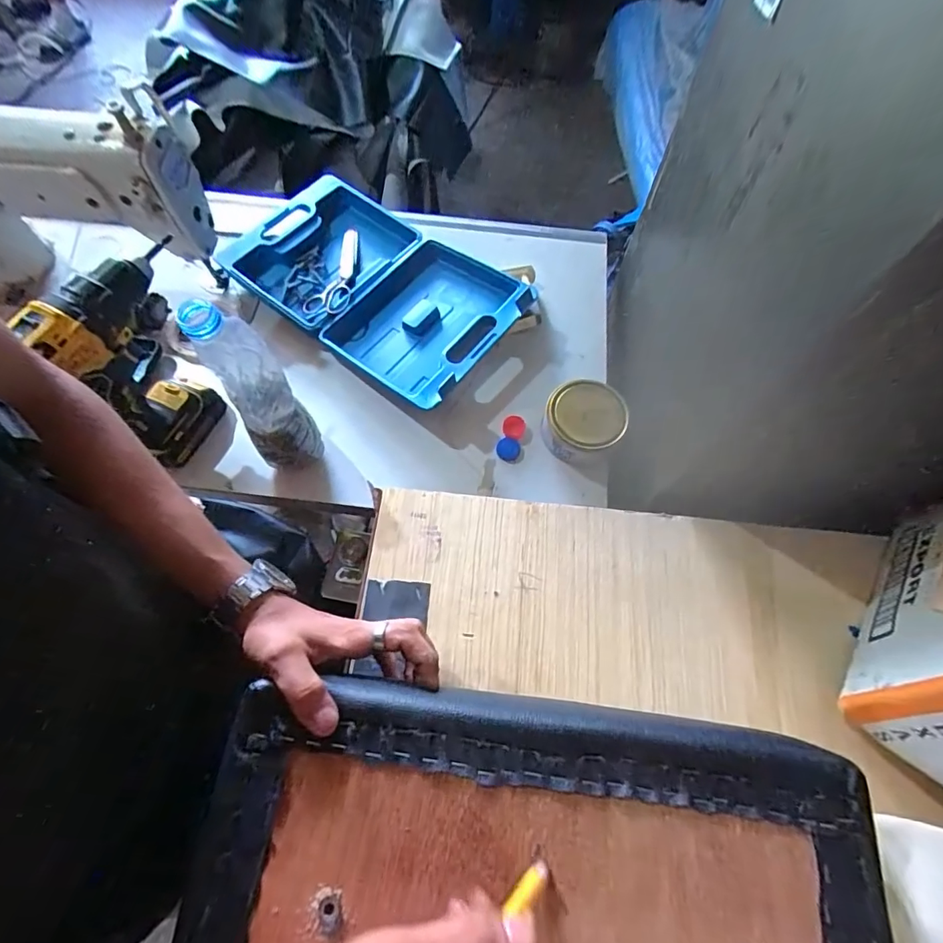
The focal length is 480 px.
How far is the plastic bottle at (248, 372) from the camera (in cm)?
50.9
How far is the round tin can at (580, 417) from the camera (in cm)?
63.2
